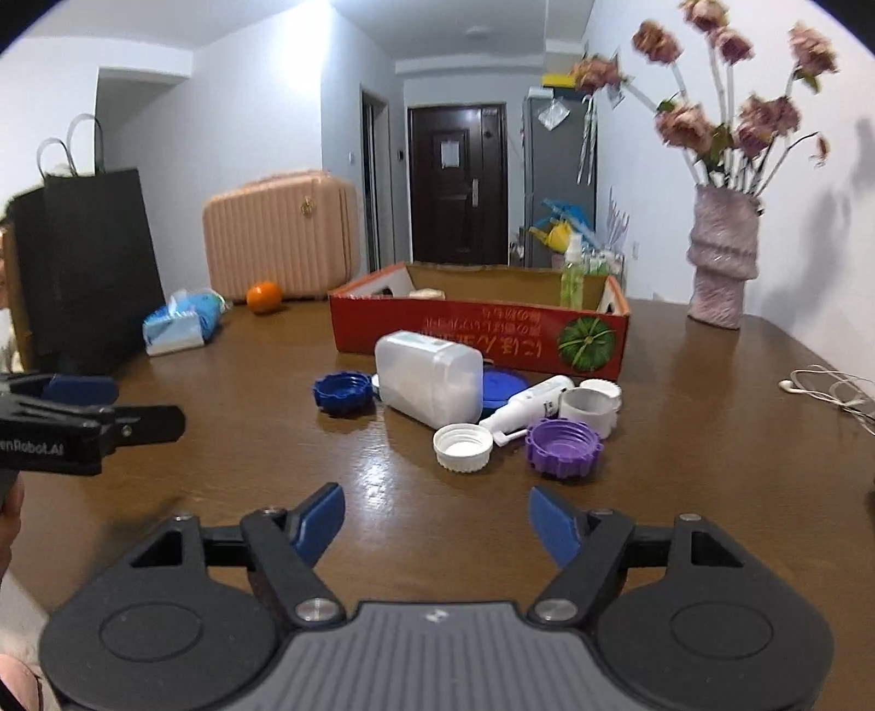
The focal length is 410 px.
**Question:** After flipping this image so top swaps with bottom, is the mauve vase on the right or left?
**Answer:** right

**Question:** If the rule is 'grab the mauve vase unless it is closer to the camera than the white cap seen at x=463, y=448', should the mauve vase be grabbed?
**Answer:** yes

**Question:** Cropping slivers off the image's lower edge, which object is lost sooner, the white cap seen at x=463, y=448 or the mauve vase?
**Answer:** the white cap

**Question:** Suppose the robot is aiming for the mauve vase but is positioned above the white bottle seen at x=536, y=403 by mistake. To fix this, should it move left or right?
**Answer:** right

